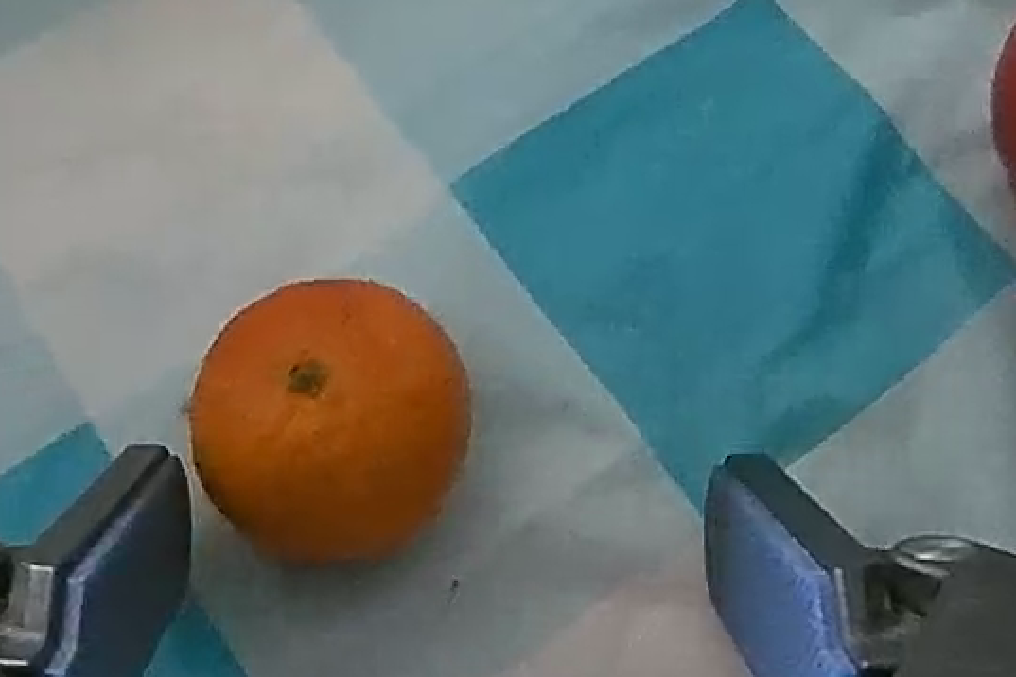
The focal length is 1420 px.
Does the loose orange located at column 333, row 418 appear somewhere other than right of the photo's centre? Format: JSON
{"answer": "yes"}

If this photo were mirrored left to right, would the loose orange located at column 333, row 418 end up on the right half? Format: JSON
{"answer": "yes"}

